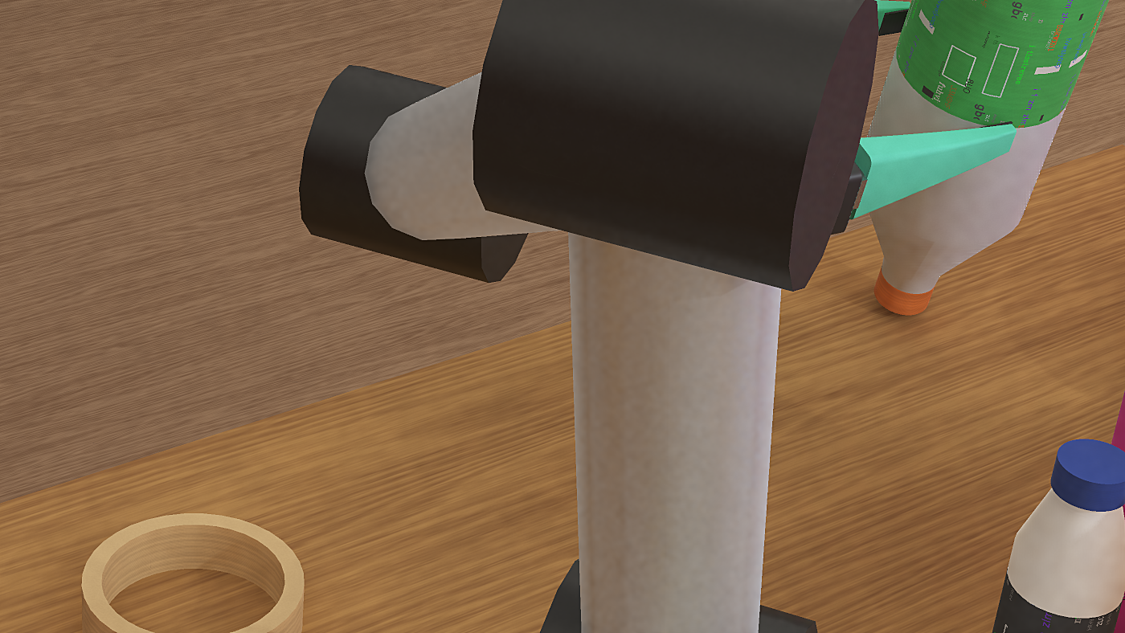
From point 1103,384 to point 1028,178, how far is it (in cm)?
12.9

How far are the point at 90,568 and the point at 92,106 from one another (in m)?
1.863

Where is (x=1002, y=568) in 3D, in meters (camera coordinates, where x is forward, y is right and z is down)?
(1.122, 0.202, 0.116)

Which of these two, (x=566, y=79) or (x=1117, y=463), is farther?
(x=1117, y=463)

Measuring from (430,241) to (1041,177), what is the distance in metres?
0.536

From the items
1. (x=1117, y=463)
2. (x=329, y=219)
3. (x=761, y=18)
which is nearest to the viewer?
(x=761, y=18)

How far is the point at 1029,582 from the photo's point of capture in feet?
3.130

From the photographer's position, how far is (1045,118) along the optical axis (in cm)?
117.4

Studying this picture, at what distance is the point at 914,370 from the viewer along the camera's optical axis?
4.132 feet

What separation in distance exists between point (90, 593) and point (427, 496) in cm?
18.2

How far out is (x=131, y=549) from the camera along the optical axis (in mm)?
1044

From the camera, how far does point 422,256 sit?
41.73 inches

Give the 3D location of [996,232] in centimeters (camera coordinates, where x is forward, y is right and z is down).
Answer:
(122.4, 21.8, -4.2)

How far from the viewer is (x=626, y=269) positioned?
25.55 inches

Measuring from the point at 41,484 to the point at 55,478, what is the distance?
15mm

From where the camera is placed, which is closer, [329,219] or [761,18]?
[761,18]

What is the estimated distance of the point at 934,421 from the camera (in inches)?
48.07

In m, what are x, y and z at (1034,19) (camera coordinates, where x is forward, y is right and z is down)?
(1.123, 0.217, -0.137)

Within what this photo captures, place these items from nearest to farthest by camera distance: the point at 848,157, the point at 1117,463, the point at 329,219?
the point at 848,157 < the point at 1117,463 < the point at 329,219

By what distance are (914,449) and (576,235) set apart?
1.863ft

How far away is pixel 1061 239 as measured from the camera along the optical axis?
4.571 feet

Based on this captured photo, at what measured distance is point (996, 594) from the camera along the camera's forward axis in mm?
1104
